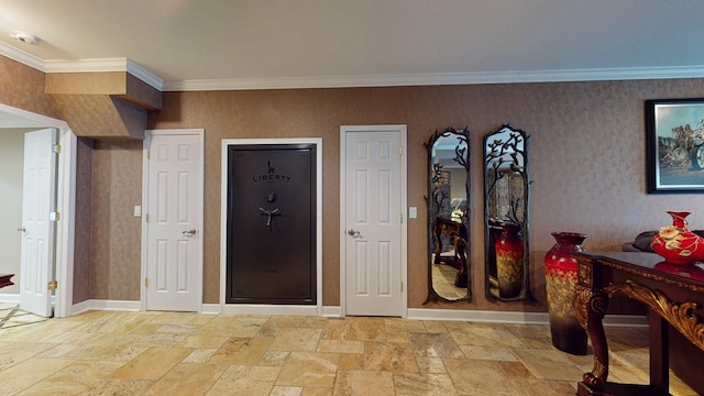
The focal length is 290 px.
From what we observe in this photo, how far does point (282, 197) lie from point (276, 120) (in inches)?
34.9

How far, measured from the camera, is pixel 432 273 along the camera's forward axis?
10.3 ft

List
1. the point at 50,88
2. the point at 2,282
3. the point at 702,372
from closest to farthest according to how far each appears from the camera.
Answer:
the point at 702,372 < the point at 2,282 < the point at 50,88

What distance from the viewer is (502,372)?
2.13m

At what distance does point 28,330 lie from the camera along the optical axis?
2.75 metres

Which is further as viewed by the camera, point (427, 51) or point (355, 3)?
point (427, 51)

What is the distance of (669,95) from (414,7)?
305 cm

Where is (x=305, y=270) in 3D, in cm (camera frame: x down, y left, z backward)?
(82, 53, -323)

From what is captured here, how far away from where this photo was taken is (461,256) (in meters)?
3.12

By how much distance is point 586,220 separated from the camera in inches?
119

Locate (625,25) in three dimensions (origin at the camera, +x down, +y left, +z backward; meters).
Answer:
(-1.38, -2.19, -2.28)

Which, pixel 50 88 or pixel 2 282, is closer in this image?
pixel 2 282

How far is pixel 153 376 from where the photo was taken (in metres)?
2.06

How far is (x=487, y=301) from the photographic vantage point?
3090 millimetres

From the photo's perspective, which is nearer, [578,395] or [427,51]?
[578,395]

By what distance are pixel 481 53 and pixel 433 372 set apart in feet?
9.21

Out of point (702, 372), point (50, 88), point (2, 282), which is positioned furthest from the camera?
point (50, 88)

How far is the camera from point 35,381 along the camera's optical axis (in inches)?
78.2

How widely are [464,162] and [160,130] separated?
3514 millimetres

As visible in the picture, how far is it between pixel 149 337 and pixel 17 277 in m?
2.39

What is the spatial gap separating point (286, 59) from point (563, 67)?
286cm

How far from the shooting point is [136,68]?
298cm

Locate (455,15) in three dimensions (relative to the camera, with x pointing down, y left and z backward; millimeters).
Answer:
(-1387, -792, -2172)
